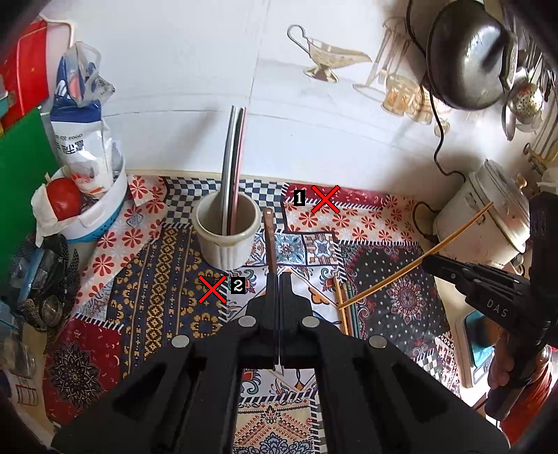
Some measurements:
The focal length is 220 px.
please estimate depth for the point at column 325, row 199 I'd estimate 45.6 cm.
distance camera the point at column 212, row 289 29.6 cm from the camera.
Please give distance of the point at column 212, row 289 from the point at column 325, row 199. ~29.7 cm
